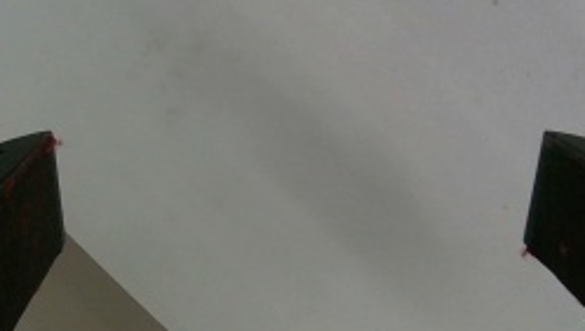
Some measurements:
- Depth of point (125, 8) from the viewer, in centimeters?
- The depth is 19.3 cm.
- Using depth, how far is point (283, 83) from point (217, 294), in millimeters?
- Around 98 mm, point to point.
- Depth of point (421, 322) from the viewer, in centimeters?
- Its depth is about 22.8 cm.
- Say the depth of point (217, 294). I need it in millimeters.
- Estimated at 229 mm.
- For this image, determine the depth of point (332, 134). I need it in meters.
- 0.205 m.
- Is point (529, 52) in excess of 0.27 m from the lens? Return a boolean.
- False
